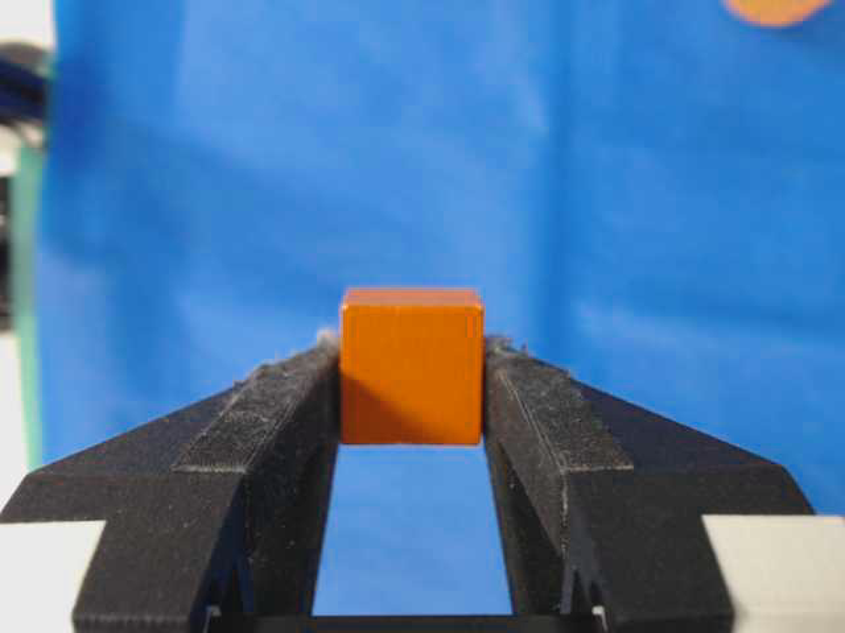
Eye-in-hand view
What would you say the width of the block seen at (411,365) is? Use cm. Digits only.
2.5
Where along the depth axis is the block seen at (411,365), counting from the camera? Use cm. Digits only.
15.0
